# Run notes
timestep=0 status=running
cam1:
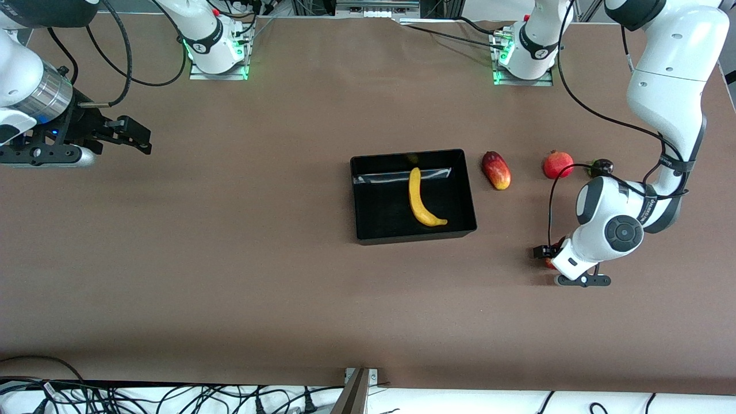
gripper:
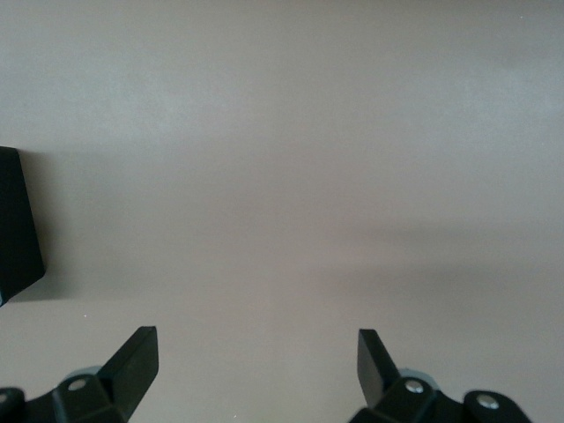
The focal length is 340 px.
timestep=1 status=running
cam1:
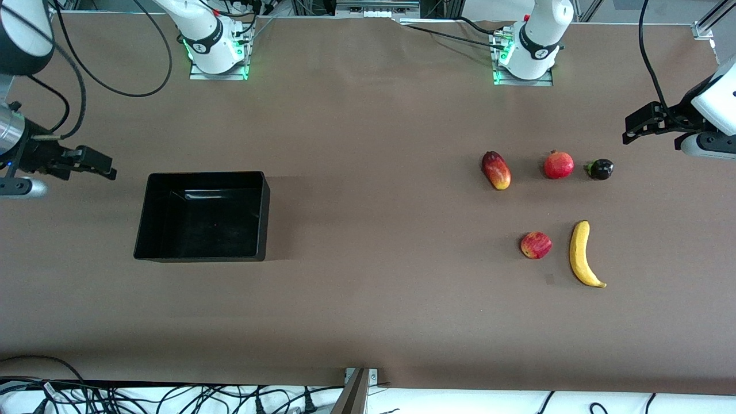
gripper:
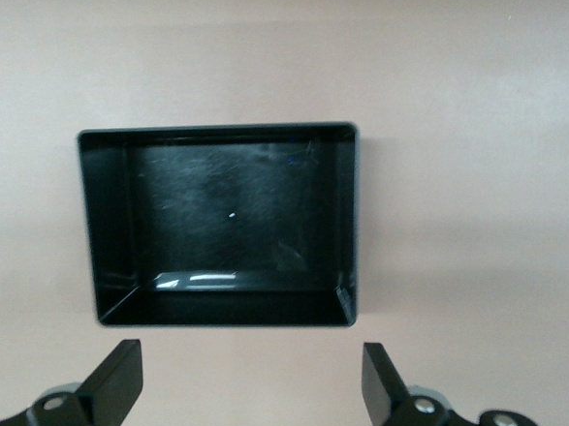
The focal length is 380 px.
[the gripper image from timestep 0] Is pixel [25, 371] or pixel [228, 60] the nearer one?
pixel [228, 60]
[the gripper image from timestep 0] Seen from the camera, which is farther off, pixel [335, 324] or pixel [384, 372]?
pixel [335, 324]
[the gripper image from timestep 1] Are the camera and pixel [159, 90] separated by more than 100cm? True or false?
false
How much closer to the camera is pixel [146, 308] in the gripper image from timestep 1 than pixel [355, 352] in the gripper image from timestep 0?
10cm
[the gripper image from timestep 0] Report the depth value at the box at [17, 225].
about 52cm
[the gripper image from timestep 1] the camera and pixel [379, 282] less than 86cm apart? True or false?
true
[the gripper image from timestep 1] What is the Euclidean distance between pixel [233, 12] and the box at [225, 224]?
about 28cm
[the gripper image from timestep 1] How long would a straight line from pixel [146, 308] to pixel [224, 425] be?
about 24cm
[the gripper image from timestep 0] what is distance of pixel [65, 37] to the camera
about 52cm
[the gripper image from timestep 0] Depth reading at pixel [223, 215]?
about 56cm
